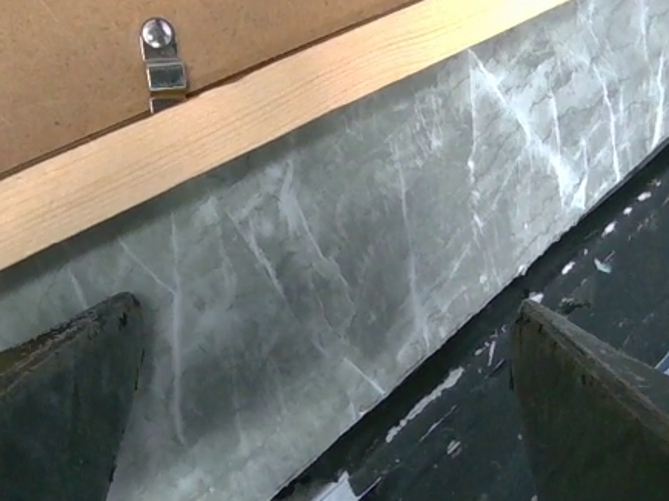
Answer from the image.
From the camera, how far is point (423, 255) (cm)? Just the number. 18.9
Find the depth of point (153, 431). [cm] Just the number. 16.1
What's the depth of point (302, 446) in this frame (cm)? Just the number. 18.0
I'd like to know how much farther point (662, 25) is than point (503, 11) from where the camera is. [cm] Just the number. 5.5
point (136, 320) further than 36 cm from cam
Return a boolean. False
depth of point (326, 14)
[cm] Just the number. 15.5
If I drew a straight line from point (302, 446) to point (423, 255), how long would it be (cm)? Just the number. 6.2
